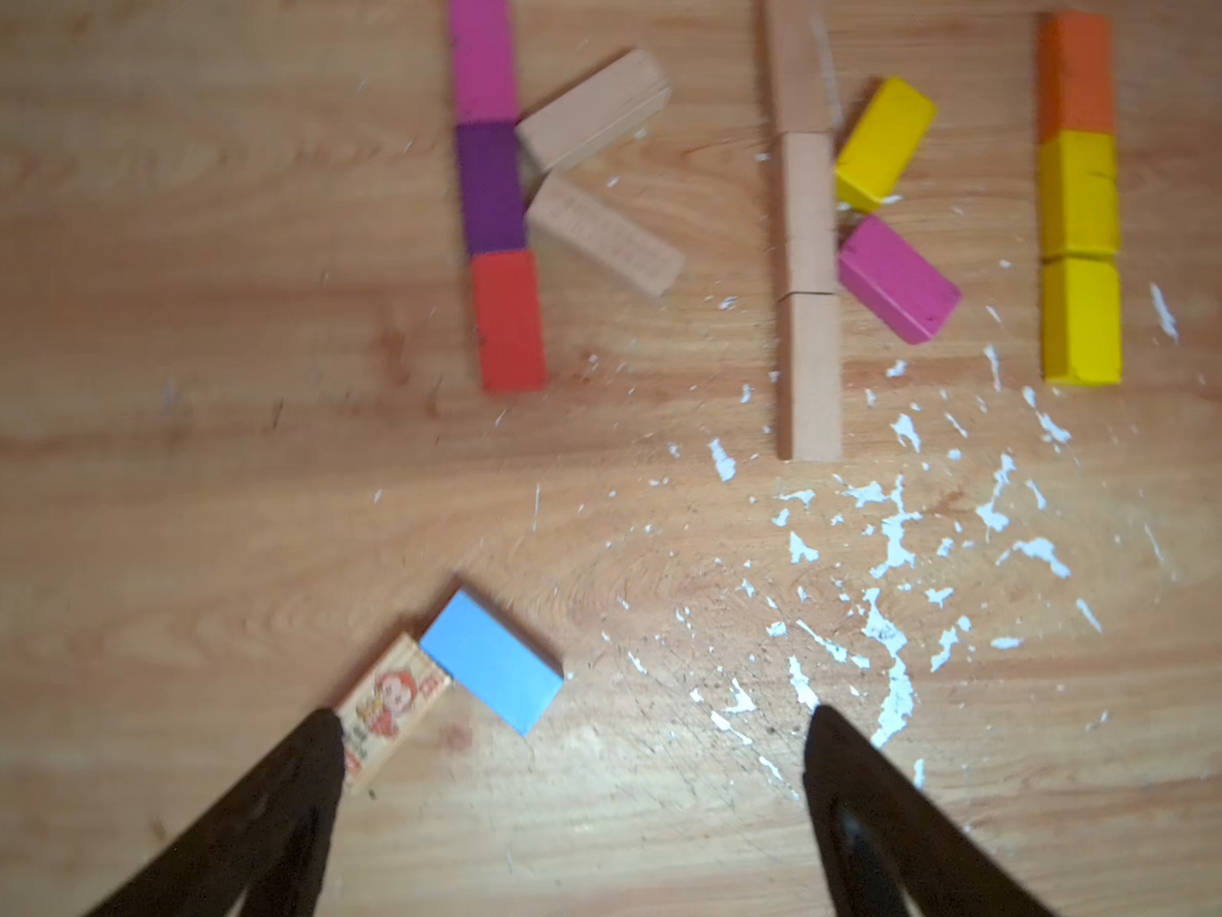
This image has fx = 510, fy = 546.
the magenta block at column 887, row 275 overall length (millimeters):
60
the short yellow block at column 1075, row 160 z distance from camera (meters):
0.265
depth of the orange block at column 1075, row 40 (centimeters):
27.3
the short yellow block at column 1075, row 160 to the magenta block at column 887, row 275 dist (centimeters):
12.4
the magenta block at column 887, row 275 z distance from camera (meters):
0.251
